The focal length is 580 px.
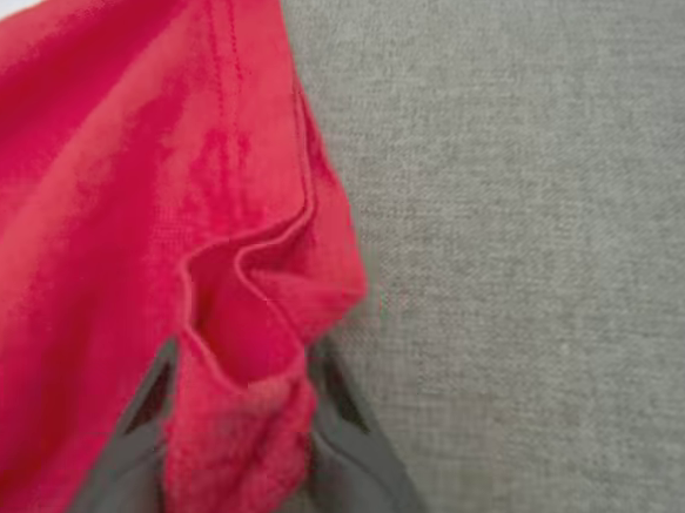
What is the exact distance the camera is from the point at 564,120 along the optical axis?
5.35 inches

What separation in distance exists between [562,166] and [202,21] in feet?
0.307

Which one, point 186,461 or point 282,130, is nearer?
point 186,461

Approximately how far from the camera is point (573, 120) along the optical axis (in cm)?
13.6

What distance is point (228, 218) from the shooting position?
0.402ft

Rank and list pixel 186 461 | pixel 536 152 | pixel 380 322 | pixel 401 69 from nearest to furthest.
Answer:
1. pixel 186 461
2. pixel 380 322
3. pixel 536 152
4. pixel 401 69

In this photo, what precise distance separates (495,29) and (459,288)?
7.8 centimetres

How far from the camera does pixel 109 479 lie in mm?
71

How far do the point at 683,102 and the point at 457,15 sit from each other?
0.058 m

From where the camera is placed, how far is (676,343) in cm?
10.4

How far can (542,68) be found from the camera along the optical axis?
0.147m

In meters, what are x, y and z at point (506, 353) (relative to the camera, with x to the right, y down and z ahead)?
(0.029, 0.017, 0.105)

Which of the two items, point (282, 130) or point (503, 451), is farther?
point (282, 130)

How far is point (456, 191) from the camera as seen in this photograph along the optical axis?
4.99 inches

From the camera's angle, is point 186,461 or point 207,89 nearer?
point 186,461

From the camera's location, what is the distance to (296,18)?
0.559 feet

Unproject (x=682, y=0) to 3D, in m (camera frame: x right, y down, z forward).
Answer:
(0.081, -0.061, 0.157)

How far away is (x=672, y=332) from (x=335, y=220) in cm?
6.4

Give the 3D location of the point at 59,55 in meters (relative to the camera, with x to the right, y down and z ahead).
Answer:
(-0.068, -0.049, 0.138)

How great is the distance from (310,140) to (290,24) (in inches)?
1.98

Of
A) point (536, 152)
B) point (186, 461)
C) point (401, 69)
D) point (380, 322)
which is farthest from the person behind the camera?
point (401, 69)

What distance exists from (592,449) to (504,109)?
7.8cm

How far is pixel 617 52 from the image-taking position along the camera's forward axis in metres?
0.147
